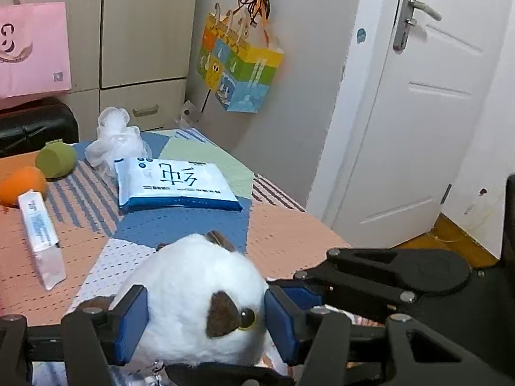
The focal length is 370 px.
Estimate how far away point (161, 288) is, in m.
0.148
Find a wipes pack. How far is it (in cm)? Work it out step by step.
Position in the image: (148, 180)
Edge pixels: (118, 184), (227, 183)
Size in the image = sqrt((227 - 118)^2 + (184 - 183)^2) = 109 px
Physical size ≈ 11.8 cm
Depth = focal length * physical size / size in the image = 370 * 11.8 / 109 = 40.1 cm
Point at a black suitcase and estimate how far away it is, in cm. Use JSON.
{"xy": [27, 127], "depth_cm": 81.7}
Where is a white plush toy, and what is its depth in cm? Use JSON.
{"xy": [205, 292], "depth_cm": 14.4}
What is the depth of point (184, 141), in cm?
51.9
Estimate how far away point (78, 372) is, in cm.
6.8
